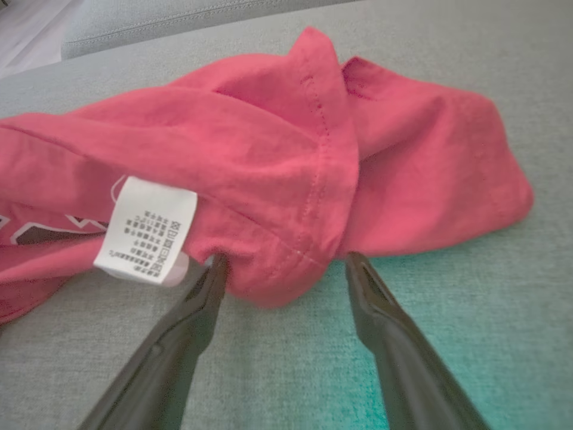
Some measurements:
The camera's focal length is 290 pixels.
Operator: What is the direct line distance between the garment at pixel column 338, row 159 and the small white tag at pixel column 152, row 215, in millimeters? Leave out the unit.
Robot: 71
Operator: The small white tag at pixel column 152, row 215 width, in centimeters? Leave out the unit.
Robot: 2.5
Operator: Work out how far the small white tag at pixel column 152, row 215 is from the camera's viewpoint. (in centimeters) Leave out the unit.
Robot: 10.1
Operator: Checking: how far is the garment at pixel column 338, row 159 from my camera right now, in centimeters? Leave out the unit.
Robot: 11.4
